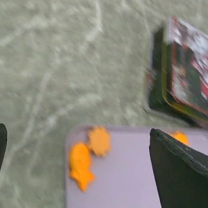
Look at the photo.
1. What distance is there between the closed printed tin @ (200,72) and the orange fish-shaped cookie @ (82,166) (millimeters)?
257 mm or so.
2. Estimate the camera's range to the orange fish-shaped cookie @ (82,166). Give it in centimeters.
Maybe 33.6 cm.
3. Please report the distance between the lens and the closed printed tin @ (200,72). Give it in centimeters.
Looks like 42.4 cm.
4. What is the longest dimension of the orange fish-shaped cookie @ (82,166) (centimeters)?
That's around 6.4 cm.
